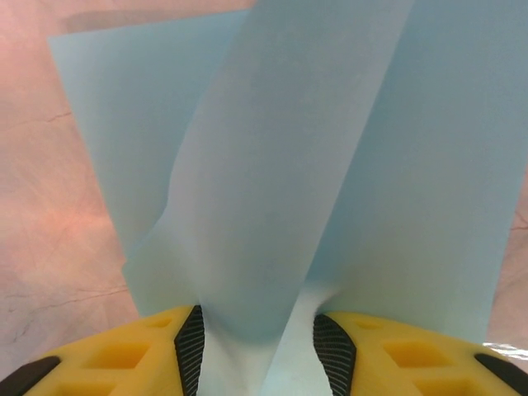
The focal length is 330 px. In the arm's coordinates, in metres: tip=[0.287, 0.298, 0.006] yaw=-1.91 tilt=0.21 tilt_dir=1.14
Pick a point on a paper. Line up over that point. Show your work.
Paper: pixel (409, 249)
Going straight down, the gripper lands at: (265, 321)
Offset right in the picture ≈ 0.033 m
Offset up in the picture ≈ 0.030 m
Picture right, in the arm's axes = (cos(yaw), sin(yaw)) = (cos(-1.91), sin(-1.91)) = (-0.333, -0.943)
Picture up, in the arm's axes = (-sin(yaw), cos(yaw)) = (0.943, -0.333)
Move = offset right × picture right + offset up × picture up = 0.033 × (-0.333, -0.943) + 0.030 × (0.943, -0.333) = (0.017, -0.041) m
New position = tip + move = (0.287, 0.298) + (0.017, -0.041) = (0.304, 0.257) m
Length of the move = √(0.017² + (-0.041)²) = 0.044 m
Lined up already (within 0.02 m)? 0.044 ≥ 0.02, so no
